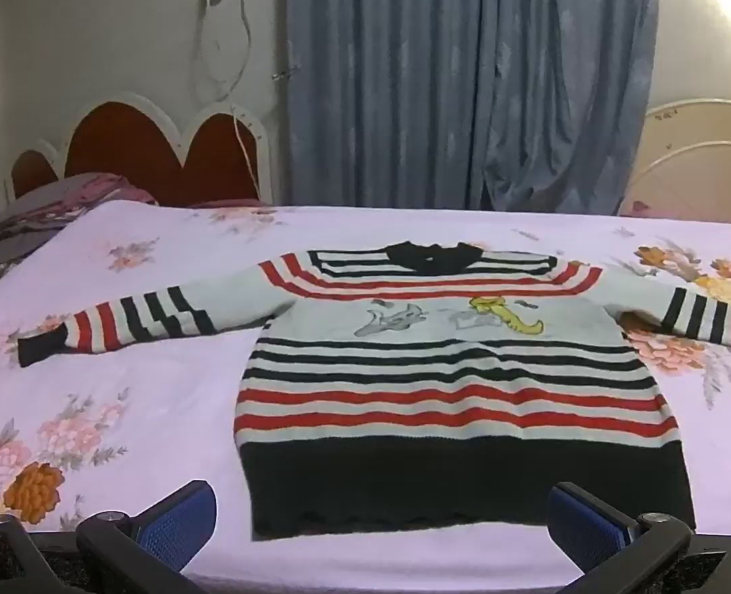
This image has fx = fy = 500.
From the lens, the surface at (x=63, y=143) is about 2.09 meters away.
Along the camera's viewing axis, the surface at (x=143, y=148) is 2.07 meters out.
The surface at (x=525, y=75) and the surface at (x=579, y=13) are 0.36 meters apart.
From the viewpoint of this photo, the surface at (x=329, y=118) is 1.98 meters away.
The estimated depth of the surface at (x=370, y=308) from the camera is 0.66 meters.
